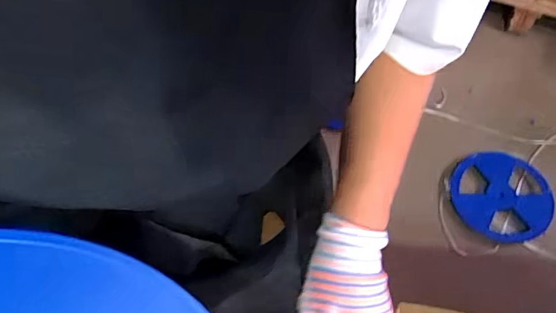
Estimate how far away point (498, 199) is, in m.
1.478
